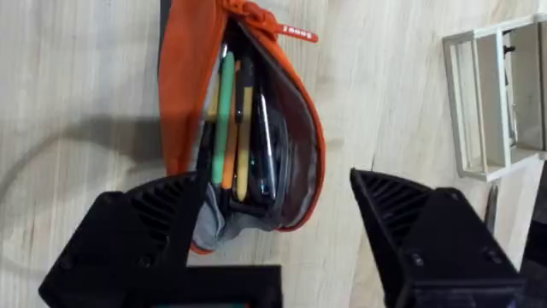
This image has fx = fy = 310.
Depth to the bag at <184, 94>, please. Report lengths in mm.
Approximately 227 millimeters.
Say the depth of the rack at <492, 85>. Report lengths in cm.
It's about 38.0 centimeters away.
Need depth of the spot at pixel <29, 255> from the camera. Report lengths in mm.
It's about 271 millimeters away.
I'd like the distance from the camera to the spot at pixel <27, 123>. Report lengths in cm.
Estimated at 25.7 centimeters.
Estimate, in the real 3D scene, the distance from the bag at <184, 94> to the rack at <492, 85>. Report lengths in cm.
I get 36.5 centimeters.
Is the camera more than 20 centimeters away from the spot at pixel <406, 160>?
Yes.
